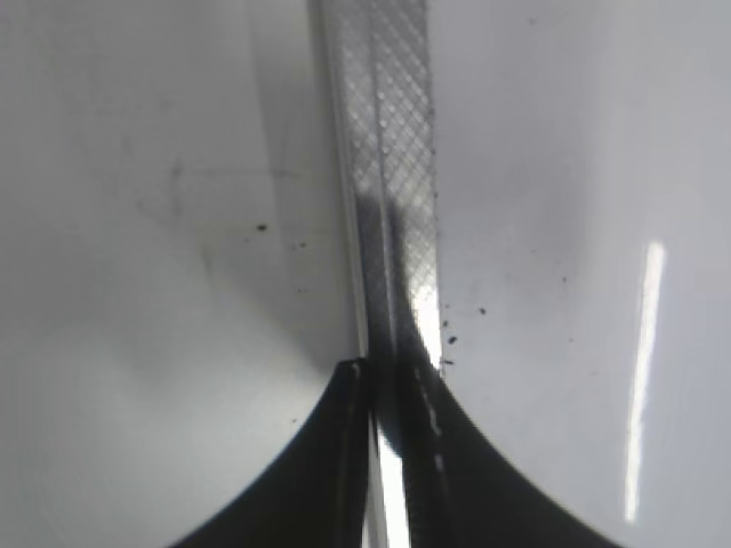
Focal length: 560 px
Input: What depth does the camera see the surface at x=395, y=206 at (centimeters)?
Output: Maybe 11.4 centimeters.
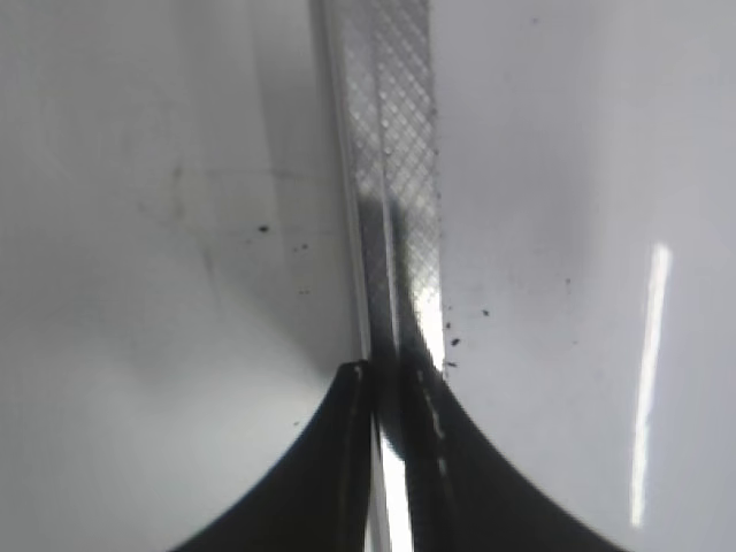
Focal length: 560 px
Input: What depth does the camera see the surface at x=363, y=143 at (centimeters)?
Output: Maybe 11.5 centimeters.
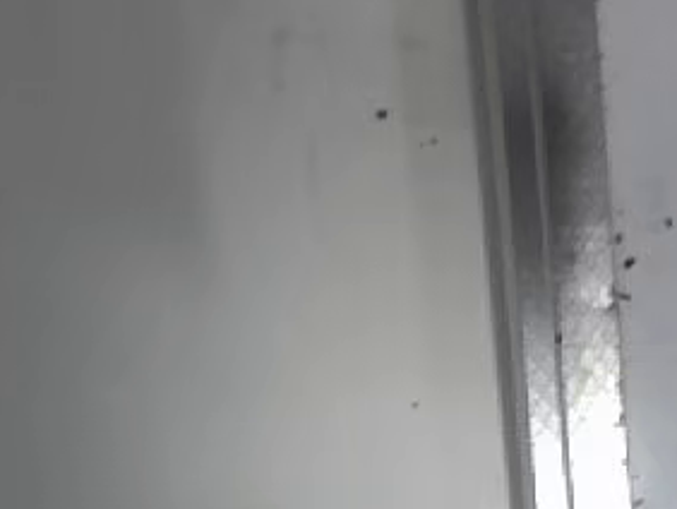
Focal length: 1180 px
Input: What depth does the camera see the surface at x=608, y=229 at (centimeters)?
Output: Maybe 20.3 centimeters.
